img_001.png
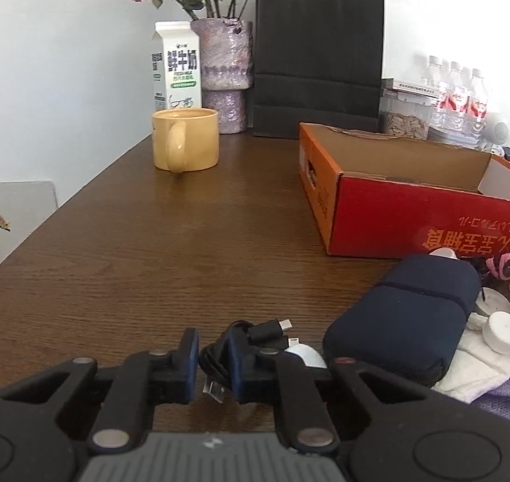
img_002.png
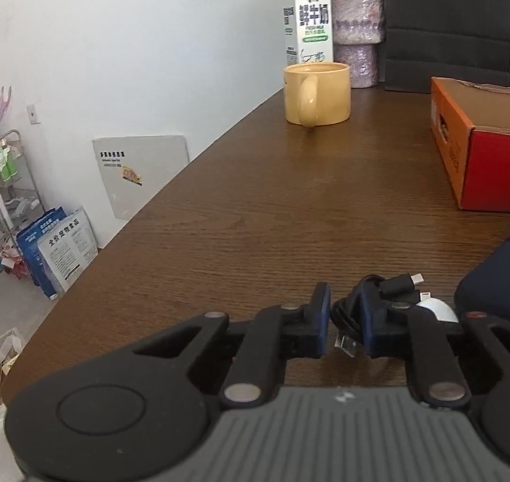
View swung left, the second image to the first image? no
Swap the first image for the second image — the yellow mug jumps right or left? right
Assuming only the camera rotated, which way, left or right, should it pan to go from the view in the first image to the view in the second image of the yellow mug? left
